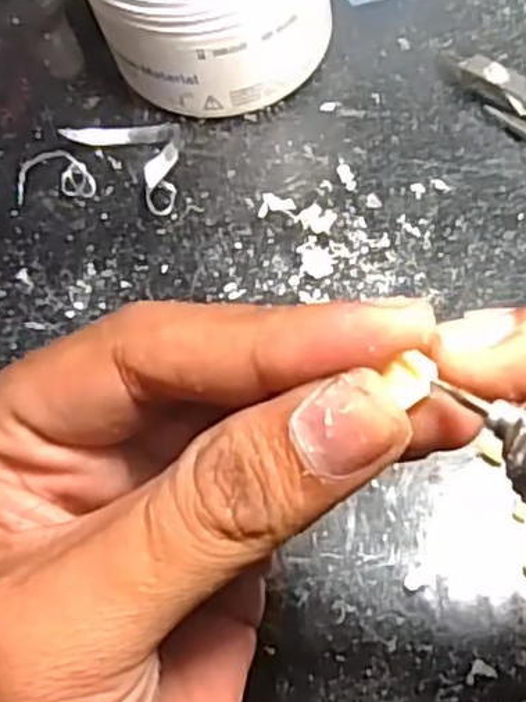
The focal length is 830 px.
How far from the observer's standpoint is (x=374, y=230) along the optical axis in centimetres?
30.1

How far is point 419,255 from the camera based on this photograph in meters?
0.294

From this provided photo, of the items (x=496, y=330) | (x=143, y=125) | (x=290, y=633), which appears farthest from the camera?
(x=143, y=125)

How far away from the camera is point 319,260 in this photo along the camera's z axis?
299mm

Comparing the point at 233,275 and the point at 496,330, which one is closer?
the point at 496,330

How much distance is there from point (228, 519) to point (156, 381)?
2.6 centimetres

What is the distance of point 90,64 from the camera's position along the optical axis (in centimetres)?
35.9

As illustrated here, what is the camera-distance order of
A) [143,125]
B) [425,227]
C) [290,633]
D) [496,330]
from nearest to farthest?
[496,330], [290,633], [425,227], [143,125]

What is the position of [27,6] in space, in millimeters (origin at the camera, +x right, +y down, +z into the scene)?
(-101, -150, 377)

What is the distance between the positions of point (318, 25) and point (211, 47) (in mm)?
50

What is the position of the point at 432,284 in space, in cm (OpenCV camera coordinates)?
(6.1, -2.4, 28.9)

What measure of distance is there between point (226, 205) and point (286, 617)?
0.152 metres

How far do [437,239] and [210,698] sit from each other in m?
0.184

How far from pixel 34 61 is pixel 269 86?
4.25 inches

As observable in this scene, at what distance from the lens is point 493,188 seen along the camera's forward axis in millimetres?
302

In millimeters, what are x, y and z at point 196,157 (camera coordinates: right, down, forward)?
(-25, -75, 328)

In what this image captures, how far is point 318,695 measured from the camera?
0.238m

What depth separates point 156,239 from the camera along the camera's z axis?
12.39 inches

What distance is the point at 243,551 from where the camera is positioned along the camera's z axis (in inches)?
4.97

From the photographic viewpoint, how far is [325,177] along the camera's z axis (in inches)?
12.39

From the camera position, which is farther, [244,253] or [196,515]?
[244,253]

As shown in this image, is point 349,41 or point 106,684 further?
point 349,41

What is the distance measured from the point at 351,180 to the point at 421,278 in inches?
1.99
